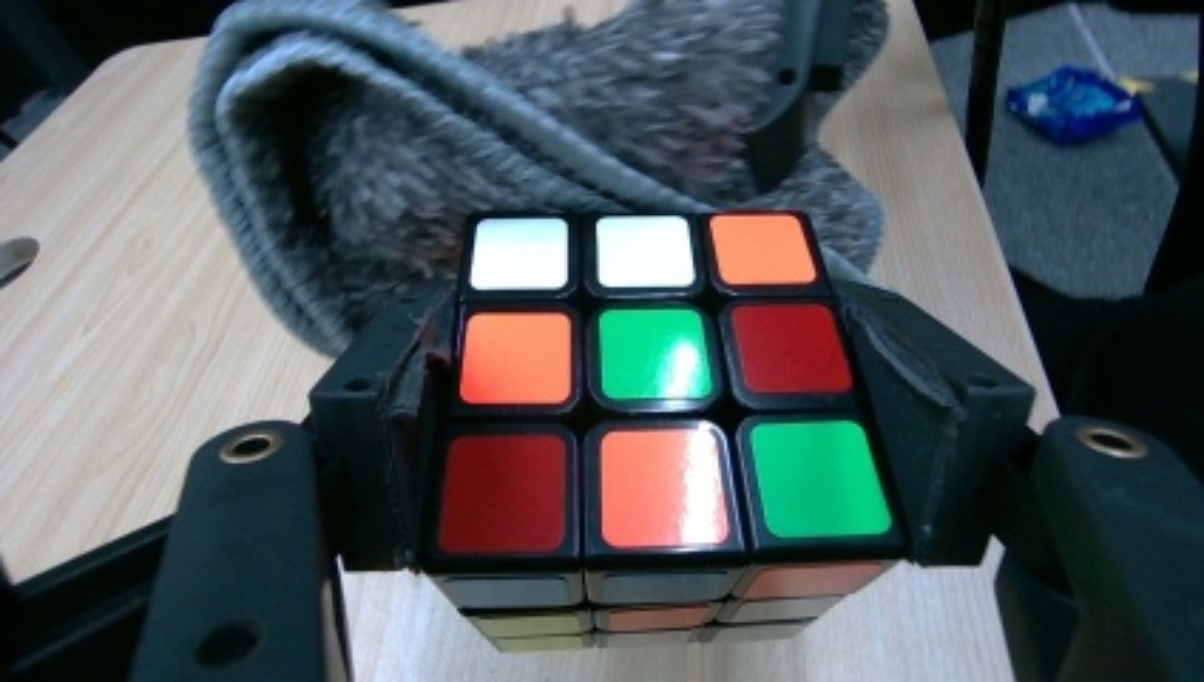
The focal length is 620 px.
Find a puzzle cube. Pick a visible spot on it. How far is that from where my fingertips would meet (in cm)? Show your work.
Where the fingertips would meet: at (657, 352), depth ≈ 11.2 cm
Puzzle cube: at (654, 382), depth ≈ 8.4 cm
Ahead = object depth - fingertip depth = 8.4 - 11.2 = -2.8 cm
Right of the fingertips ≈ -0.3 cm
Down from the fingertips ≈ 0.4 cm
Total distance = sqrt(ahead^2 + right^2 + down^2) = sqrt((-2.8)^2 + (-0.3)^2 + 0.4^2) = 2.8 cm
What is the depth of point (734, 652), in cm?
17.2
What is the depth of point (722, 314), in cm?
9.0
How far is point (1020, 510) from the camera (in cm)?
6.5
